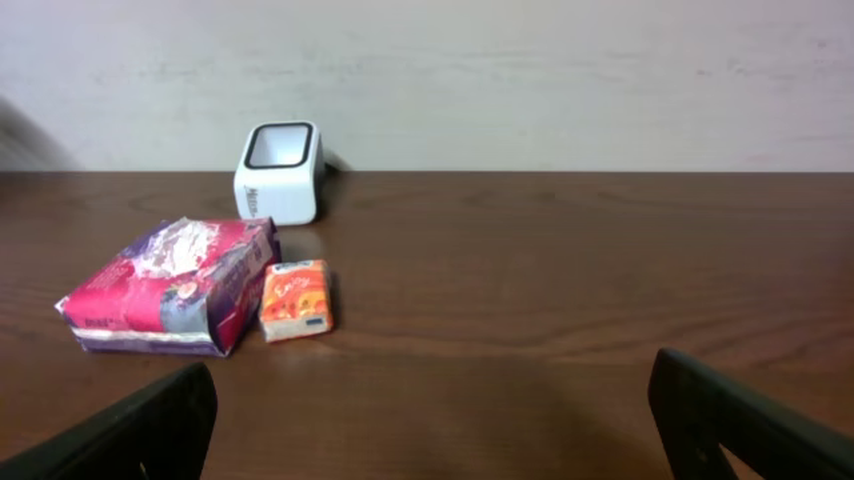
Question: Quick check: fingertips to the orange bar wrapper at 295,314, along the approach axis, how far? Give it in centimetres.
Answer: About 19.8 cm.

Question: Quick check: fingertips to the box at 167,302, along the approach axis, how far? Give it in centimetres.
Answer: About 18.0 cm.

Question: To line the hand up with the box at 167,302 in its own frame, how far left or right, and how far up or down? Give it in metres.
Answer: 0.178 m to the left / 0.093 m down.

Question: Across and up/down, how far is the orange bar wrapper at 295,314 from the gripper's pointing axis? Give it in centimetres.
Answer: 9.7 cm to the left / 11.5 cm down.

